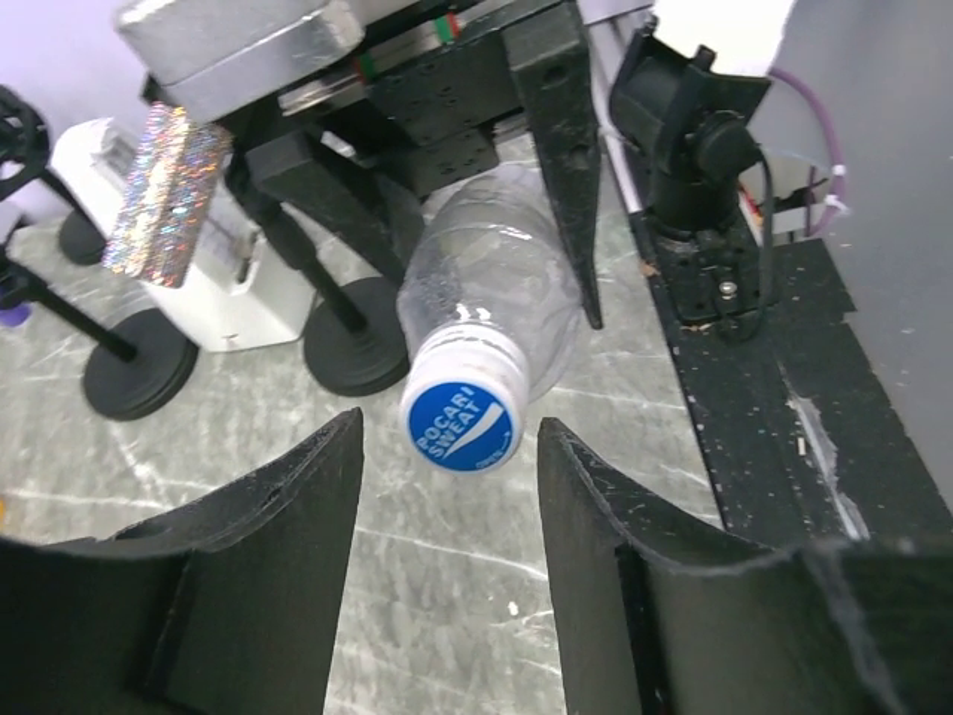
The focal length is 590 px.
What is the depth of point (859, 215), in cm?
42.3
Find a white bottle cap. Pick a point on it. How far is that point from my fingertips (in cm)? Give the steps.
Where the fingertips would meet: at (451, 430), depth ≈ 14.9 cm
White bottle cap: at (465, 401), depth ≈ 13.1 cm
Ahead = object depth − fingertip depth = 13.1 − 14.9 = -1.8 cm
Right of the fingertips ≈ 0.4 cm
Down from the fingertips ≈ -0.9 cm
Total distance = √(ahead² + right² + down²) = √((-1.8)² + 0.4² + (-0.9)²) = 2.1 cm
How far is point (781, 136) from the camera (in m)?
0.478
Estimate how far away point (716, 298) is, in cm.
41.4
